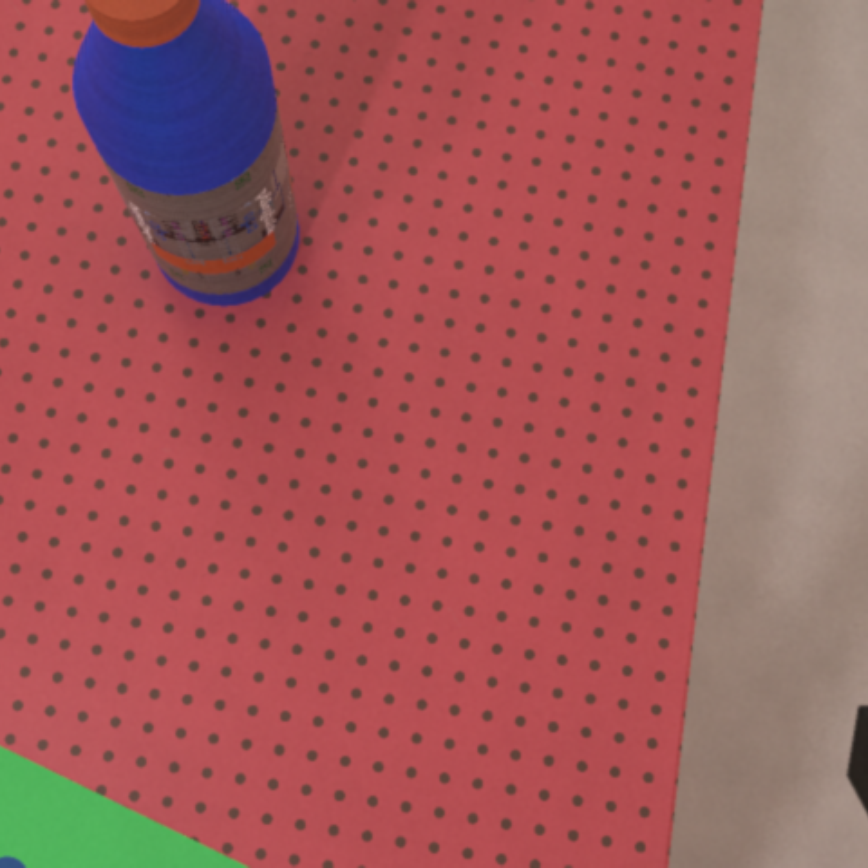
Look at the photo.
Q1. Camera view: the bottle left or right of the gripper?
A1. left

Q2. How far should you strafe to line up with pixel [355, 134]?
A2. left 24 mm

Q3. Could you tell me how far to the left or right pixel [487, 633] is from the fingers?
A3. right 30 mm

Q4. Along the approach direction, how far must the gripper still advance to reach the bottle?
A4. 238 mm

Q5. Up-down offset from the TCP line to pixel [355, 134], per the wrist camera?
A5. up 19 mm

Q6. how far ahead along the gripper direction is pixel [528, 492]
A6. 312 mm

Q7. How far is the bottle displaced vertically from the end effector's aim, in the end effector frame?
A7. up 36 mm

